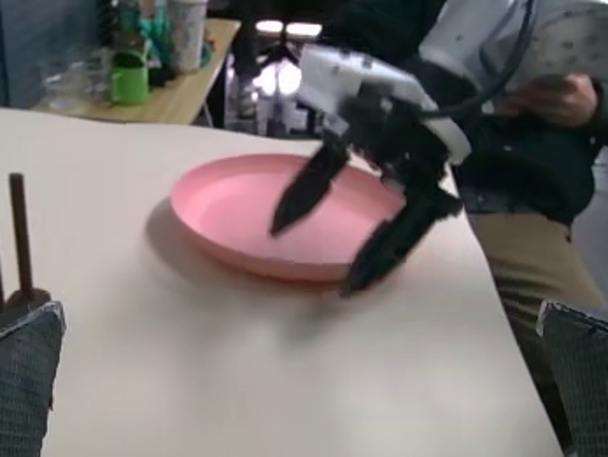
Q: For this image, determine the depth of the surface at (169, 13).
A: 125.9 centimeters.
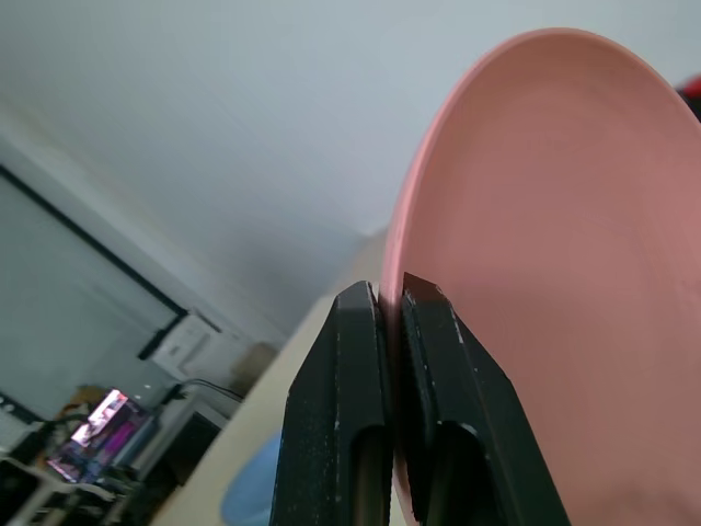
Q: For this image, determine the depth of the surface at (432, 152).
A: 9.1 centimeters.
